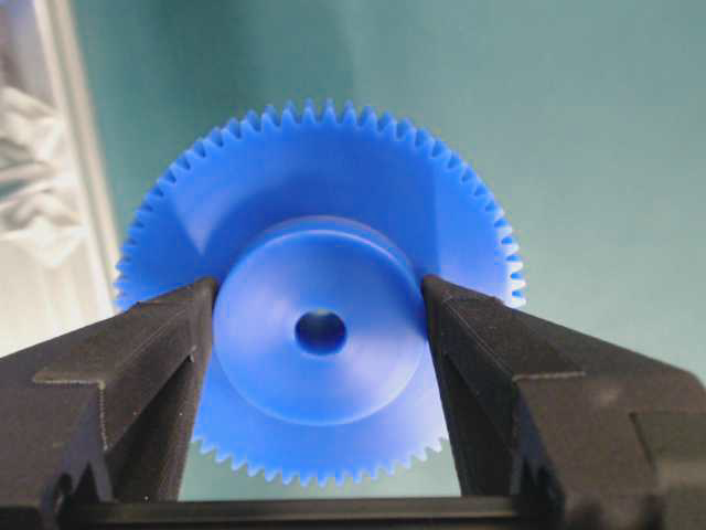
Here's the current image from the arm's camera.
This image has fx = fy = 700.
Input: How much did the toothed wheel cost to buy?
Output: I can't tell its price from the photo.
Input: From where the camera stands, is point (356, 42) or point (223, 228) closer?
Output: Point (223, 228)
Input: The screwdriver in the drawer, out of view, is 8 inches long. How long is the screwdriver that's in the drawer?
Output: The screwdriver in the drawer is 8 inches long.
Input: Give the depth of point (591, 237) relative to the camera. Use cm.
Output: ~28.1 cm
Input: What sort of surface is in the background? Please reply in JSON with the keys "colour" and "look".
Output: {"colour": "green", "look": "smooth and plain"}
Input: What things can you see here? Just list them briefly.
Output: A blue gear, two dark gripper fingers, a green surface, a pale metallic object at the left edge
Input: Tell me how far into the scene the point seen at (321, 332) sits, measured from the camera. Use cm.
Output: ~16.1 cm
